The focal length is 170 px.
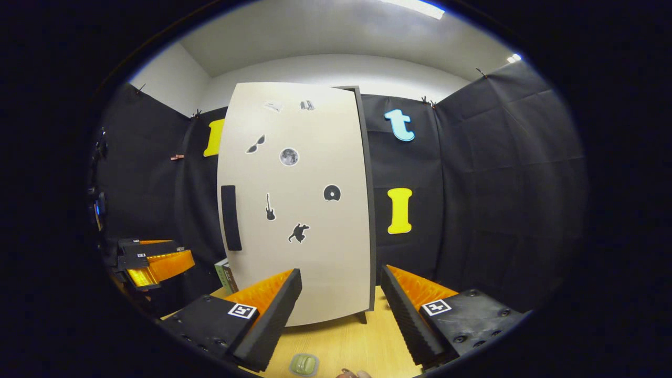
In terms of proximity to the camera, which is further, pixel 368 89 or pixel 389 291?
pixel 368 89

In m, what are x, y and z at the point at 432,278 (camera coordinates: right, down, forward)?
(0.678, 0.683, 0.913)

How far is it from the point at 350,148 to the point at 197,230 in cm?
114.1

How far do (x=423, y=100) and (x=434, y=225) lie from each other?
103.8cm

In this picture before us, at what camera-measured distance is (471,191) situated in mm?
725

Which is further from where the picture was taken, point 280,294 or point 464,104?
point 464,104

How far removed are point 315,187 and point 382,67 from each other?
142.4cm

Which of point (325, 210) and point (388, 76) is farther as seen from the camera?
point (388, 76)

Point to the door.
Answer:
[309, 252]

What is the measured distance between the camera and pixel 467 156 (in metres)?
0.736

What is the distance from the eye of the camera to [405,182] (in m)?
0.926

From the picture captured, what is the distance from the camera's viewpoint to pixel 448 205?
35.01 inches

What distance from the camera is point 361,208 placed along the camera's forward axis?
39.7 centimetres

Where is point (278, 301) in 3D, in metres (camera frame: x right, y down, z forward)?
(-0.039, 0.081, 0.086)

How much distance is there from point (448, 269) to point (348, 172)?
3.321 feet

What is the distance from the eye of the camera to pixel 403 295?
0.088 meters

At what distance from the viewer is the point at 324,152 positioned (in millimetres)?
369

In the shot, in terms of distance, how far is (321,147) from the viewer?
36.7 centimetres
